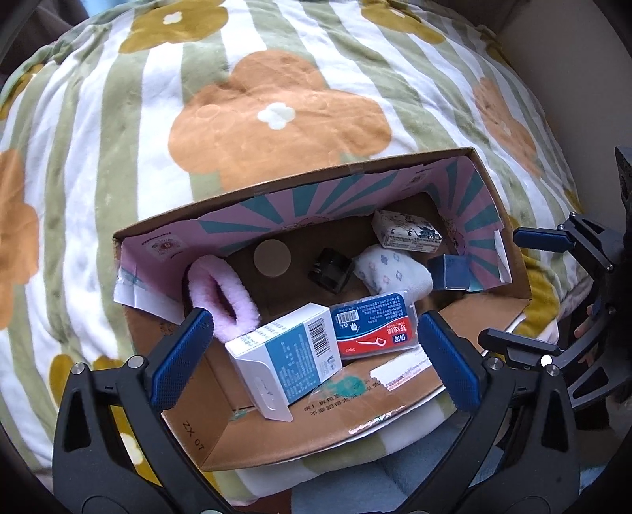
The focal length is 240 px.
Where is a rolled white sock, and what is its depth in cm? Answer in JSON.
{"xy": [390, 269], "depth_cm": 22.8}
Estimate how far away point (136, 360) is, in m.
0.063
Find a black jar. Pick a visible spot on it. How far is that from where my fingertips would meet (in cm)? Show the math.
Where the fingertips would meet: at (315, 308), depth ≈ 13.1 cm
Black jar: at (330, 269), depth ≈ 22.8 cm
Ahead = object depth - fingertip depth = 22.8 - 13.1 = 9.7 cm
Right of the fingertips ≈ 1.3 cm
Down from the fingertips ≈ -1.1 cm
Total distance = √(ahead² + right² + down²) = √(9.7² + 1.3² + (-1.1)²) = 9.8 cm
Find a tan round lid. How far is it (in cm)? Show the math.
Location: (272, 253)
Edge pixels: (263, 241), (281, 275)
Size in pixels = √((281 - 263)² + (275 - 241)²) = 38 px
True size ≈ 3.6 cm
Distance from the camera = focal length · true size / size in pixels = 240 · 3.6 / 38 = 22.7 cm
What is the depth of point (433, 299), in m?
0.258
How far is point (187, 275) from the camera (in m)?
0.220
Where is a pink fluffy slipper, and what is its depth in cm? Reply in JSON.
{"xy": [221, 292], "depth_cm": 20.3}
